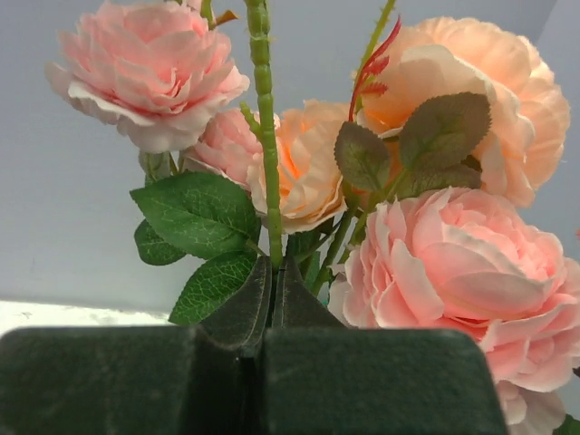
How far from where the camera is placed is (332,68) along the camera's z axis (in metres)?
0.487

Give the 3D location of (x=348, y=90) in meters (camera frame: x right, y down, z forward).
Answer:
(0.079, -0.184, 0.504)

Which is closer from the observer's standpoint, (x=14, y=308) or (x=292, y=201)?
(x=292, y=201)

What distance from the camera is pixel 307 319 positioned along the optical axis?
84mm

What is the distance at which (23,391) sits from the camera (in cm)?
3.1

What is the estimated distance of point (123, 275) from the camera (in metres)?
0.562

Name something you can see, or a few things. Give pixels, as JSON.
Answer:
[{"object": "thin green stem", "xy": [263, 135]}]

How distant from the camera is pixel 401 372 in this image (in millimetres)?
31

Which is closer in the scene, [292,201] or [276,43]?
[292,201]

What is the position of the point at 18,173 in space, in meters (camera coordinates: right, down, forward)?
(-0.363, -0.061, 0.465)

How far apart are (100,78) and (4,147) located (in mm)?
442

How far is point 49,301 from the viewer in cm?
55.2

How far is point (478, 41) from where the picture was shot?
4.75 inches

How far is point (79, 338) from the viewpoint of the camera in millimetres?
34

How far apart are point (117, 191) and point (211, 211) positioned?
0.407 m

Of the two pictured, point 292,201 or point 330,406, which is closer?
point 330,406

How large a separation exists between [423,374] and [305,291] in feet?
0.243

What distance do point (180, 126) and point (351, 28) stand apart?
1.345 feet
